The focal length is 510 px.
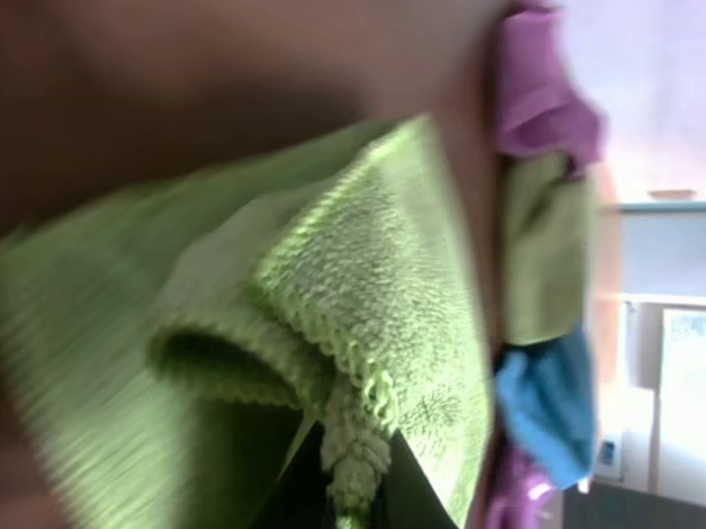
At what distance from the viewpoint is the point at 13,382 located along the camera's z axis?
89mm

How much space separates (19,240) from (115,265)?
0.69 inches

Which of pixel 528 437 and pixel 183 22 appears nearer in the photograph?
pixel 183 22

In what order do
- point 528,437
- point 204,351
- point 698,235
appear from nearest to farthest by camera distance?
point 204,351
point 528,437
point 698,235

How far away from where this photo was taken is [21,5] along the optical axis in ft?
0.291

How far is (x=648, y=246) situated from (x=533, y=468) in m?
2.077

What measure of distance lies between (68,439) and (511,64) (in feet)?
1.145

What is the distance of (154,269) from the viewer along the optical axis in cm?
10.9

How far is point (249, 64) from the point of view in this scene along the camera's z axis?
0.141 meters

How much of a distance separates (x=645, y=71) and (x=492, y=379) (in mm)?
604

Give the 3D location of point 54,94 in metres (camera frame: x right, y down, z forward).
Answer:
(-0.056, -0.032, 0.094)

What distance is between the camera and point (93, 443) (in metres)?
0.101

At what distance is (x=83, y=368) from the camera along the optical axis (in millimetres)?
97

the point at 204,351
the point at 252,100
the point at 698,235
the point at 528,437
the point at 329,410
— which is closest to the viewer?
the point at 329,410

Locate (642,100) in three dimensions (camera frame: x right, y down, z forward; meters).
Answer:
(0.499, -0.282, 0.872)

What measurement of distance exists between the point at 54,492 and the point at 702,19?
75.3 centimetres

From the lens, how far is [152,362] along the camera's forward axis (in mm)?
103

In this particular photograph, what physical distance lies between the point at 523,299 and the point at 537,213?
2.72 inches

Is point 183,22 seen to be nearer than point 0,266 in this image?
No

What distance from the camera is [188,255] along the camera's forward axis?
113 millimetres

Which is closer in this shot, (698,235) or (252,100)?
(252,100)

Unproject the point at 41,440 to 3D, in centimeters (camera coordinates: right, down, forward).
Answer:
(-5.8, 3.3, 9.3)

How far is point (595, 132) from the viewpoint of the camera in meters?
0.456
